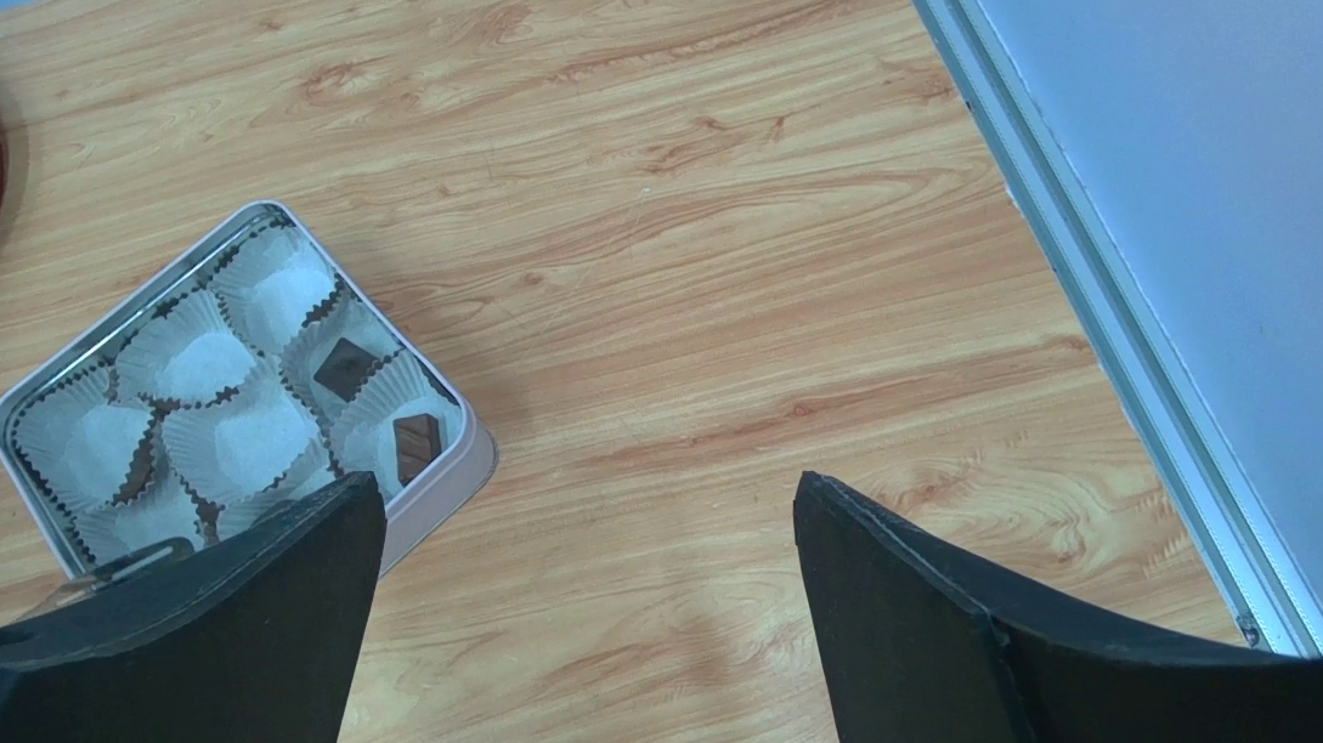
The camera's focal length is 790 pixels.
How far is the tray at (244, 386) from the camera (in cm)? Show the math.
Actual span ~ 18.4 cm
Opposite edges: (78, 576), (393, 325)
Span in the image = sqrt((393 - 78)**2 + (576 - 325)**2) = 403 px
Distance from the camera = focal length * actual span / span in the image = 790 * 18.4 / 403 = 36.1 cm
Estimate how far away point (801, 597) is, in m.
0.359
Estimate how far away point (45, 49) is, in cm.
54.5
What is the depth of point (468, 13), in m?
0.510
